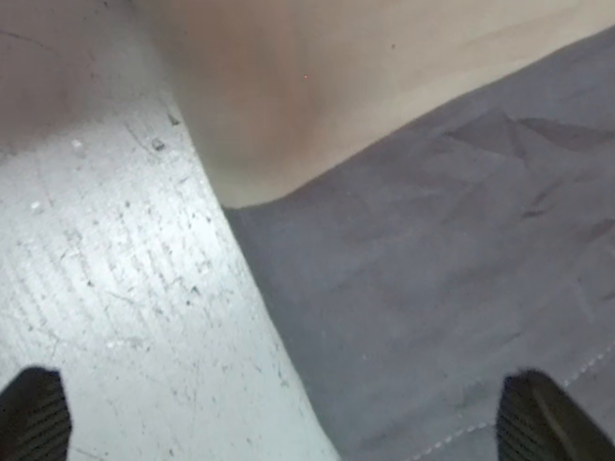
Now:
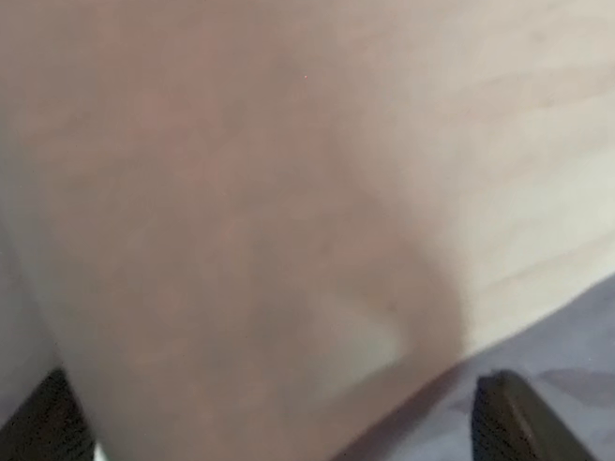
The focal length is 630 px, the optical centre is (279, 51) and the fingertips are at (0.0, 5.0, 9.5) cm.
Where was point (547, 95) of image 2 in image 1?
out of view
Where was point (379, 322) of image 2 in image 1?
[384, 58]
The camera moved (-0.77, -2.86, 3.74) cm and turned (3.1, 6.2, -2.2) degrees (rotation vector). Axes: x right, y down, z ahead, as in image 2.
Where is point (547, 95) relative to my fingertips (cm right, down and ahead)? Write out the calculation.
In image 1: out of view, so can't triangulate
Depth ≈ 9.6 cm
Right of the camera = (x - centre x) * depth / focal length = (547 - 279) * 9.6 / 630 = 4.1 cm
Down from the camera = (y - centre y) * depth / focal length = (95 - 51) * 9.6 / 630 = 0.7 cm
From the fingertips = (right, down, depth) - fingertips = (4.1, 0.7, 9.6) - (0.0, 5.0, 9.5) = (4.1, -4.3, 0.1) cm
If I closed now, would that point be between the fingertips? no
